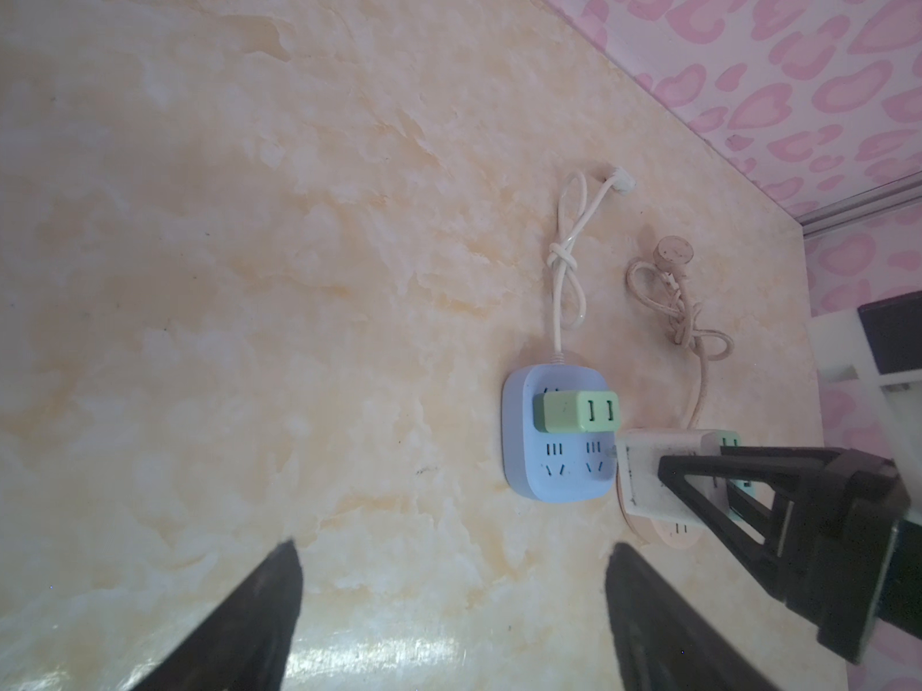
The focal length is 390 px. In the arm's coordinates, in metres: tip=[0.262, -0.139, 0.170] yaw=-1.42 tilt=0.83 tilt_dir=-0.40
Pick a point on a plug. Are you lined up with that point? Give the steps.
Plug: at (566, 411)
Spot straight below the gripper: (310, 490)
Offset right in the image ≈ 0.149 m
Offset up in the image ≈ 0.045 m
Image right, in the arm's axes = (cos(yaw), sin(yaw)) = (cos(-1.42), sin(-1.42)) = (0.150, -0.989)
Image up, in the arm's axes = (-sin(yaw), cos(yaw)) = (0.989, 0.150)
Move = offset right · image right + offset up · image up = 0.149 · (0.150, -0.989) + 0.045 · (0.989, 0.150) = (0.067, -0.141) m
Target = tip + move = (0.262, -0.139) + (0.067, -0.141) = (0.329, -0.280) m
Length of the move = √(0.067² + (-0.141)²) = 0.156 m
Lined up (within 0.02 m)? 0.156 ≥ 0.02, so no
